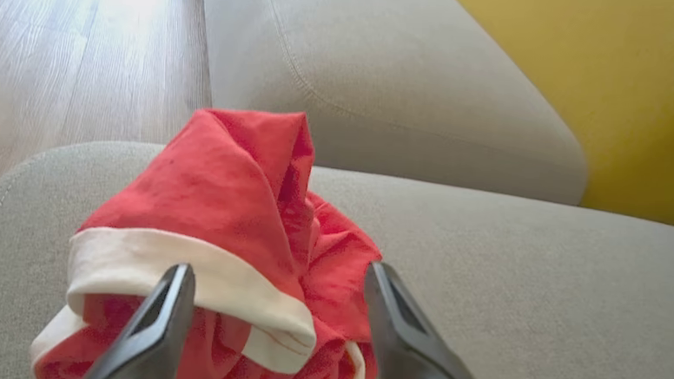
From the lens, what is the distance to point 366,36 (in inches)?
25.48

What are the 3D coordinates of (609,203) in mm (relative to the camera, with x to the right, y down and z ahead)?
(433, 24, 761)

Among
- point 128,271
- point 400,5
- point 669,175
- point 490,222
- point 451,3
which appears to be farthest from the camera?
point 451,3

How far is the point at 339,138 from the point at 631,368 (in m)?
0.351

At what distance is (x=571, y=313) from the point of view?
38.3cm

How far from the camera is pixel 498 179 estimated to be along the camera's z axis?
0.667m

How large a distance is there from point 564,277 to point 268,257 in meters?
0.358

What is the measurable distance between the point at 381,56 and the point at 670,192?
1.646ft

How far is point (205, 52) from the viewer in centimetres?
116.4

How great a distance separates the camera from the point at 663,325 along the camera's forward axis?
1.425 feet

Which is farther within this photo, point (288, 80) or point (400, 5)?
point (400, 5)

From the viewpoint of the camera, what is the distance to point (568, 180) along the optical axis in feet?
2.356

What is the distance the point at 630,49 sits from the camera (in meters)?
0.756

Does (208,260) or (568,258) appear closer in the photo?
(208,260)

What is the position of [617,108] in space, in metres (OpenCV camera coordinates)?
(0.436, -0.125, 0.748)

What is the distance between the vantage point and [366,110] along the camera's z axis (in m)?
0.540

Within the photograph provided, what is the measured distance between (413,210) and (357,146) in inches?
7.18

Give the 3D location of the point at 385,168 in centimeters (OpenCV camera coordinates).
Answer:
(6.1, -2.6, 58.8)

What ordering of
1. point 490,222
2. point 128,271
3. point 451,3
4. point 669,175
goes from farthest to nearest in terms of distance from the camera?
point 451,3, point 669,175, point 490,222, point 128,271

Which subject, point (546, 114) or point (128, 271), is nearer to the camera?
point (128, 271)

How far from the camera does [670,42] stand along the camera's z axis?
71.0 centimetres

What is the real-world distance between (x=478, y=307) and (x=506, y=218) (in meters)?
0.144

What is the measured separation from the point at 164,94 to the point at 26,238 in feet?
2.605
